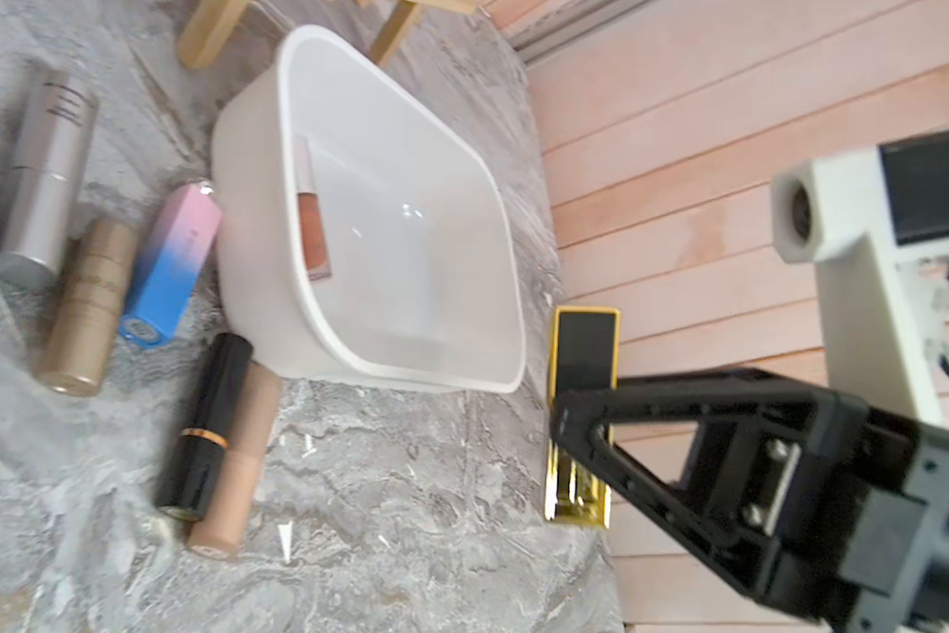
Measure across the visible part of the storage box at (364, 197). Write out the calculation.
Physical span ≈ 16.6 cm
Edge pixels: (356, 49), (376, 388)
Span in the image = sqrt((376 - 356)^2 + (388 - 49)^2) = 340 px
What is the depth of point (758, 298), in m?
0.684
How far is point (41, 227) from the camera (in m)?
0.205
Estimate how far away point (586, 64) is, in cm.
78.0
